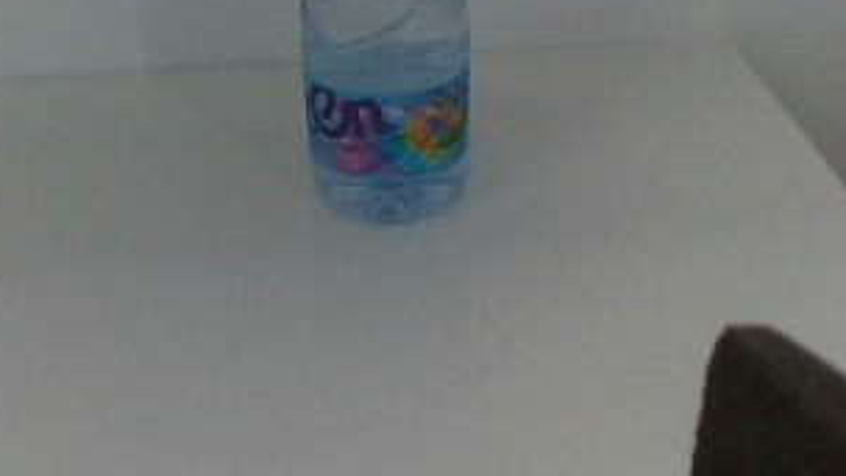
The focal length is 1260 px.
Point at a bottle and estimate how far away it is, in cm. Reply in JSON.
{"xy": [388, 29], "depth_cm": 46.7}
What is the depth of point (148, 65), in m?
0.662
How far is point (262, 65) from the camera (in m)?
0.663
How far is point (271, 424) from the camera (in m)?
0.410
